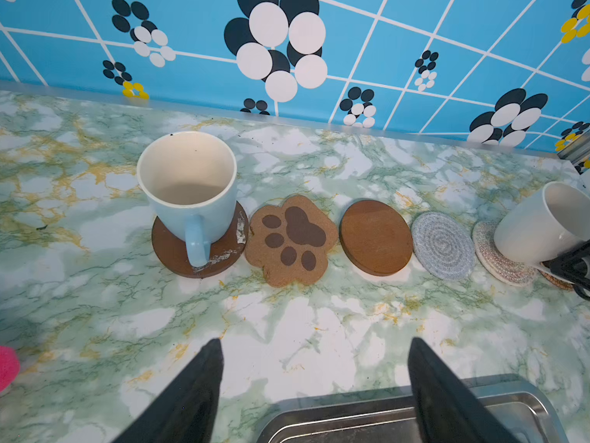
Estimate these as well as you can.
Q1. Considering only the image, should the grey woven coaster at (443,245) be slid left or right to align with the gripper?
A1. Left

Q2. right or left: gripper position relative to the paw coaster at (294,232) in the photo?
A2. Right

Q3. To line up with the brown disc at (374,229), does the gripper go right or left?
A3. Right

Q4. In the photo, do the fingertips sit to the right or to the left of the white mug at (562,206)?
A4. Left

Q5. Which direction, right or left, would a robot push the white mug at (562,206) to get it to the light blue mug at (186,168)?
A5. Left

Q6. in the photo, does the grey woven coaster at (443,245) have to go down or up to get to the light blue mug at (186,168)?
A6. Up

